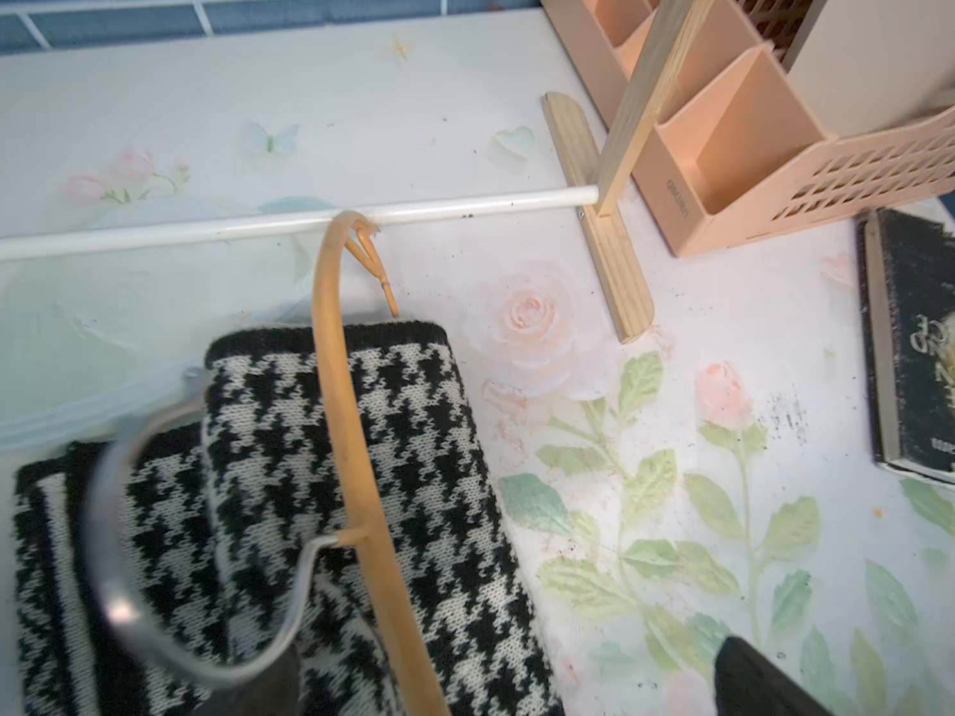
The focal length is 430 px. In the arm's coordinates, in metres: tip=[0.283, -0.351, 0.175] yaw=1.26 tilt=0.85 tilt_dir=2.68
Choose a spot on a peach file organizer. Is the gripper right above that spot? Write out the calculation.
Peach file organizer: pixel (743, 172)
Where the gripper would land: (461, 609)
Offset right in the picture: about 0.201 m
Offset up in the picture: about 0.281 m
Picture right, in the arm's axes = (cos(yaw), sin(yaw)) = (cos(1.26), sin(1.26)) = (0.306, 0.952)
Picture up, in the arm's axes = (-sin(yaw), cos(yaw)) = (-0.952, 0.306)
Move = offset right * picture right + offset up * picture up = 0.201 * (0.306, 0.952) + 0.281 * (-0.952, 0.306) = (-0.206, 0.277) m
New position = tip + move = (0.283, -0.351) + (-0.206, 0.277) = (0.077, -0.074) m
Distance to move = sqrt((-0.206)^2 + 0.277^2) = 0.345 m
Lined up (within 0.02 m)? 0.345 >= 0.02, so no
